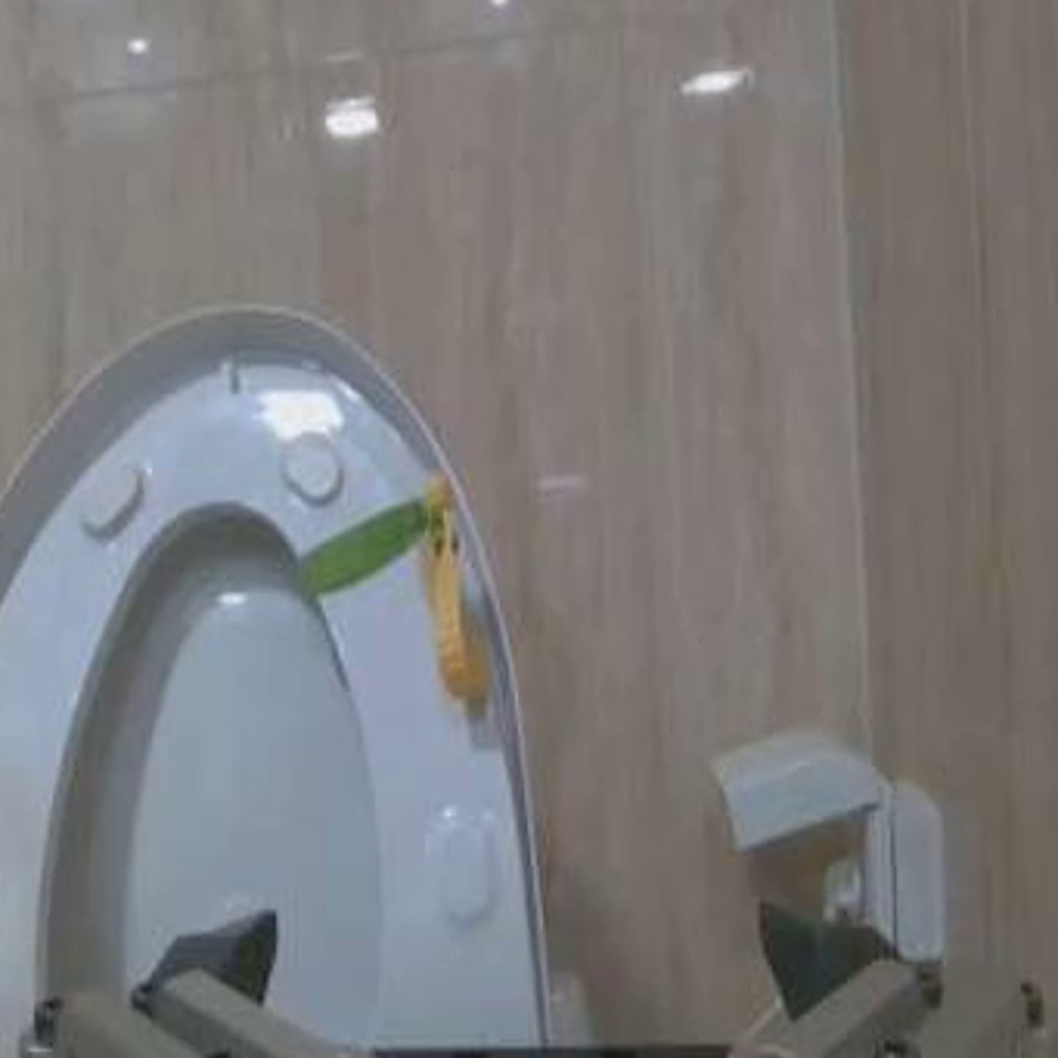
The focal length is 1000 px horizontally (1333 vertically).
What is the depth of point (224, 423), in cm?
65.4
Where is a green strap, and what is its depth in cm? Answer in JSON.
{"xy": [367, 547], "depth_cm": 60.4}
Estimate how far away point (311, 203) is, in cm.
90.6
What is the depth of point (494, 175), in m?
0.895
